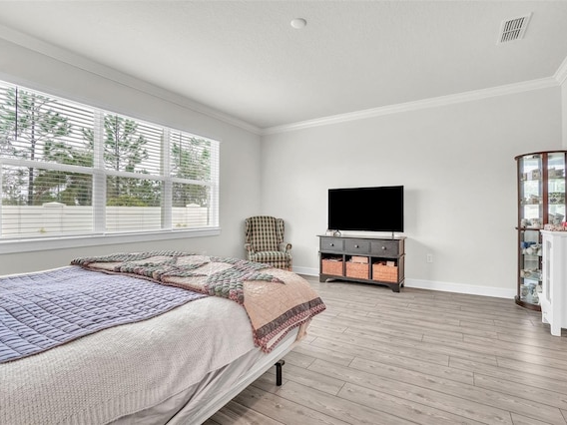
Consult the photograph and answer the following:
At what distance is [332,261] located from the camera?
183 inches

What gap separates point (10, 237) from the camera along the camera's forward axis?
2.77 m

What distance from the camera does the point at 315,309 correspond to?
202 centimetres

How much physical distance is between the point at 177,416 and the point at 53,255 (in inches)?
106

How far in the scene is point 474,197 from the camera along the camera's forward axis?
3895 mm

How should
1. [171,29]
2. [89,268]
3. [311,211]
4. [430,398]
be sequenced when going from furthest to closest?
[311,211]
[171,29]
[89,268]
[430,398]

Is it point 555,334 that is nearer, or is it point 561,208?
point 555,334

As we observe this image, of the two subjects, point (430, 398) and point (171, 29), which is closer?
point (430, 398)

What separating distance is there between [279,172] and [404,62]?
2977mm

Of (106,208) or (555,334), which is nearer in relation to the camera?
(555,334)

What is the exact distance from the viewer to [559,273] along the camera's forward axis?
255 cm

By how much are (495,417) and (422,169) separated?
335 cm

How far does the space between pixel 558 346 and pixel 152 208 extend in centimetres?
448

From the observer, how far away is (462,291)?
3950 mm

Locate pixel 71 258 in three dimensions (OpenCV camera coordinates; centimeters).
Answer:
(-220, 48, 316)

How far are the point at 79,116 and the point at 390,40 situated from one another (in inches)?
129

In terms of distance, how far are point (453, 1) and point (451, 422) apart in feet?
9.40

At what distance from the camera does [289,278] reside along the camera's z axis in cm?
200

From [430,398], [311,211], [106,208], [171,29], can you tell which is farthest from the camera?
[311,211]

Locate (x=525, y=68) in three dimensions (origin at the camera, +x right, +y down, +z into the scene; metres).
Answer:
(2.73, -1.62, 3.22)

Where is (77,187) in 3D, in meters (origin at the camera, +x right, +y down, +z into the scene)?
(-2.19, -0.27, 3.24)

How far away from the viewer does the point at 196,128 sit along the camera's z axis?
4.51 meters

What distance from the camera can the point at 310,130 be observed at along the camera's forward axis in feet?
17.3
